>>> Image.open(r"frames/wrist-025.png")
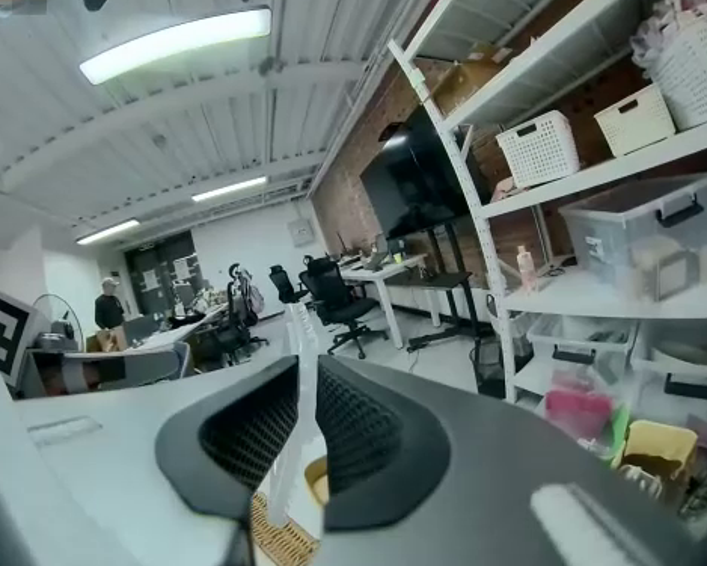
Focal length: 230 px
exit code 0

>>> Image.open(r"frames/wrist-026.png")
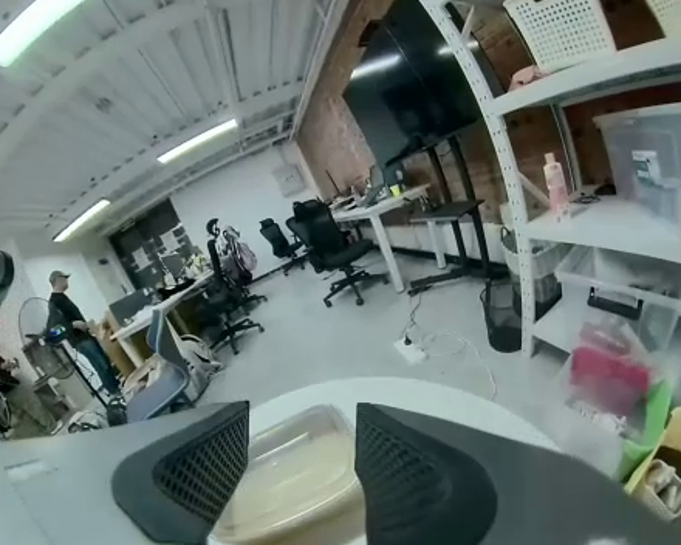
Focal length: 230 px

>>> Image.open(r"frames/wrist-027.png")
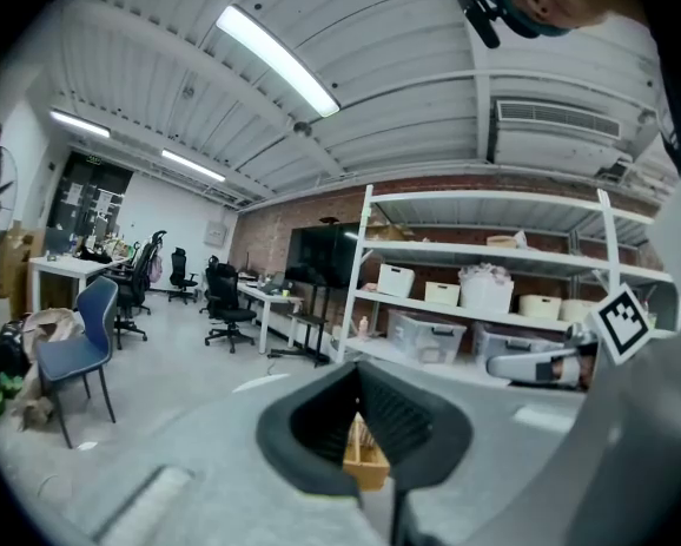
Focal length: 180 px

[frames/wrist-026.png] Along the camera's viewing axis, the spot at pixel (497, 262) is 1.6 meters out.
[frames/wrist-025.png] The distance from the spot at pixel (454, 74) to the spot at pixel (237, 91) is 1.7 meters.
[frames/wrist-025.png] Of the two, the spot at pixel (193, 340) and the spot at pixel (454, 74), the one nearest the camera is the spot at pixel (454, 74).
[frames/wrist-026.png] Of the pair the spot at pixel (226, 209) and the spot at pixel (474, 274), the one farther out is the spot at pixel (226, 209).
